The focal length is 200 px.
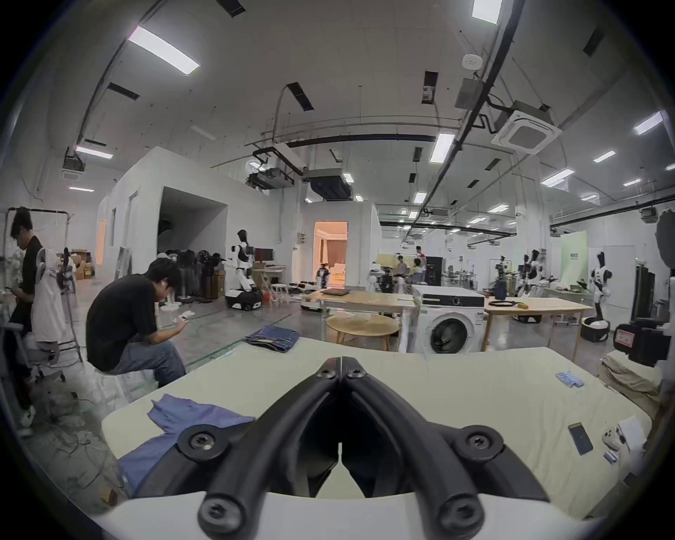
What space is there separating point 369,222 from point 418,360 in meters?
5.944

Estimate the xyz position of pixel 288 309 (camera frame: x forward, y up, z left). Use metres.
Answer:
(4.002, -0.804, 1.026)

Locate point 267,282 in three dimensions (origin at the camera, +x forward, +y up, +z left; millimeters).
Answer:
(4638, -286, 1691)

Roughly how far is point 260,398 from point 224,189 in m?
5.177

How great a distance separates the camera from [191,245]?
482.8 centimetres

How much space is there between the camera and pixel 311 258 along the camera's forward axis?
6850 mm

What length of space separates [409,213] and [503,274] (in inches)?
187.53

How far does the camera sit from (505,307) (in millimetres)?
1388

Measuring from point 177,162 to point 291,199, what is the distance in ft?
12.717

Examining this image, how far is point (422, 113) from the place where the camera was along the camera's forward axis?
13.312ft

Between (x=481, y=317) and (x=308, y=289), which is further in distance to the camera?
(x=308, y=289)

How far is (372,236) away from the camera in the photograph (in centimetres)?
676.0

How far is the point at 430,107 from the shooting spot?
376.6 cm

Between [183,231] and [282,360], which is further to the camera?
[183,231]

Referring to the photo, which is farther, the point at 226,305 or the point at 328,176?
the point at 328,176

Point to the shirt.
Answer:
[182, 426]

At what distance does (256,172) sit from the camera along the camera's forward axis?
17.603ft

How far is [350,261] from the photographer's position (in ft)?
21.768
